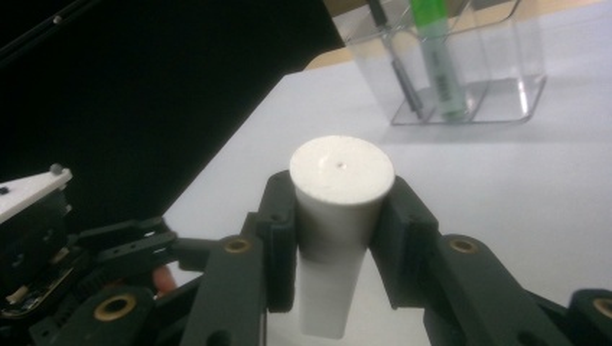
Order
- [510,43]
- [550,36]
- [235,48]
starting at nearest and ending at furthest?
[510,43] < [550,36] < [235,48]

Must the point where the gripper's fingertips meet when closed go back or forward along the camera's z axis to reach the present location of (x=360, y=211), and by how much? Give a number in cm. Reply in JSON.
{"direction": "back", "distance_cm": 3.4}

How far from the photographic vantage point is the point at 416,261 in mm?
75

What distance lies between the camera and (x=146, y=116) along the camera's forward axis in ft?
3.282

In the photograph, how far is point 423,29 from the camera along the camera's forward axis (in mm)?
259

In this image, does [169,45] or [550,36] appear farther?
[169,45]

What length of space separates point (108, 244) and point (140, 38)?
100.3 centimetres

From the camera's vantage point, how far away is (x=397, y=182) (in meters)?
0.091

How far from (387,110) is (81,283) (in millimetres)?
283

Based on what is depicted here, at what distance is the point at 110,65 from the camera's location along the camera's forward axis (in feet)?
3.070

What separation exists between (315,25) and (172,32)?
2.059ft

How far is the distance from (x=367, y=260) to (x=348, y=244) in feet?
0.519

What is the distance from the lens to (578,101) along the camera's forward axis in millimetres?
228

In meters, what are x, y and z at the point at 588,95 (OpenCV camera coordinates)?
(0.205, -0.056, 0.227)

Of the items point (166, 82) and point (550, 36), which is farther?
point (166, 82)

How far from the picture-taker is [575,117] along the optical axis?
22.1 centimetres

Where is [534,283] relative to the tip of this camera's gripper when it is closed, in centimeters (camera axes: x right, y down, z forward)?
(11.4, 5.3, 5.5)

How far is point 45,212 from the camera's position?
18.2 cm

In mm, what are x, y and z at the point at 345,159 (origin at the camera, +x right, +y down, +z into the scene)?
(11, -4, 88)

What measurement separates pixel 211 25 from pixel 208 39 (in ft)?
0.188

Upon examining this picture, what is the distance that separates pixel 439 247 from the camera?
0.070m

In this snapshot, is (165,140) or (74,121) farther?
(165,140)

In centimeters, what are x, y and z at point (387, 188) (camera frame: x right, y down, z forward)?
(2.1, 0.4, 8.0)

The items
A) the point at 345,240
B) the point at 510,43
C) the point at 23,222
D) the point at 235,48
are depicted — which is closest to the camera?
the point at 345,240

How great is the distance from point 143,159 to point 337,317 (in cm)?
100.6

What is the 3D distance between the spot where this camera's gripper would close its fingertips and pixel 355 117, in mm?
282

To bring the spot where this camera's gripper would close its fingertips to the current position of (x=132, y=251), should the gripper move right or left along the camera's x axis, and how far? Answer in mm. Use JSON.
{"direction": "left", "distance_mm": 117}
